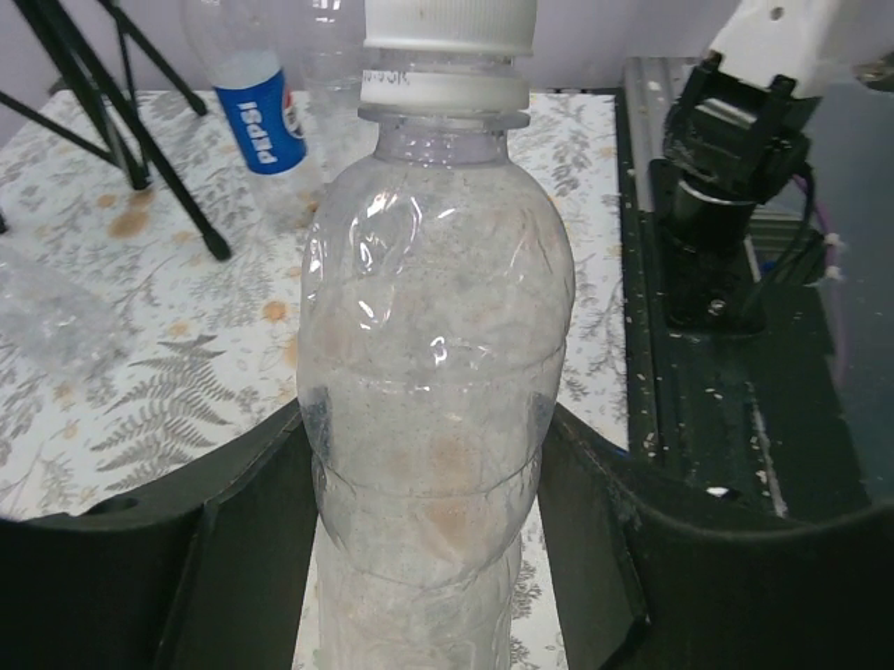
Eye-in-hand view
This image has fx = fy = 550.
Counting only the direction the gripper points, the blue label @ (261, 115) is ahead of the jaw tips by 31.8 centimetres.
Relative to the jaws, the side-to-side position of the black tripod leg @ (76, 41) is 26.4 centimetres to the left.
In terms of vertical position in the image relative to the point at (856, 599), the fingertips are further up.
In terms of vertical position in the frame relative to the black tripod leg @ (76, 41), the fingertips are further down.
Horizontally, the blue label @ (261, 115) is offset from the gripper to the left.
